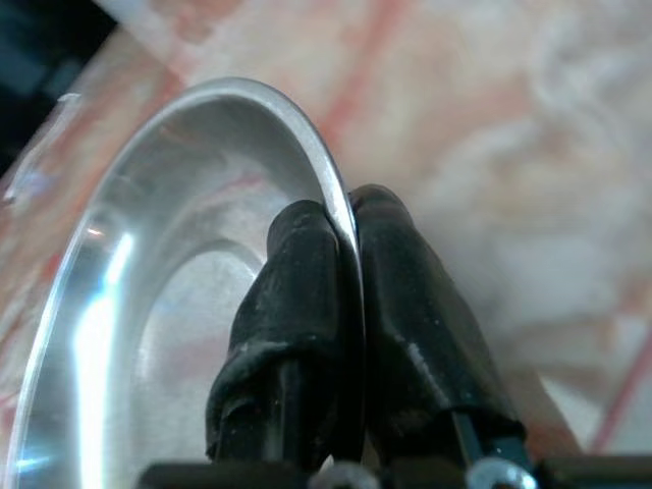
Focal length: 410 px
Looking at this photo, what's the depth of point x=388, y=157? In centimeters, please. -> About 16.1 centimeters.
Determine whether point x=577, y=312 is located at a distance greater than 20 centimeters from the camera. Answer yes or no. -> No.
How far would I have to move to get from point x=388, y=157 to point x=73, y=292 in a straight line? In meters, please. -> About 0.162 meters.
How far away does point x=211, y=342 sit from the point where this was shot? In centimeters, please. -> About 15.8 centimeters.
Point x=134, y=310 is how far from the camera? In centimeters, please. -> About 19.6 centimeters.
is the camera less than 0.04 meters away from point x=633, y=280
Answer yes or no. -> No.
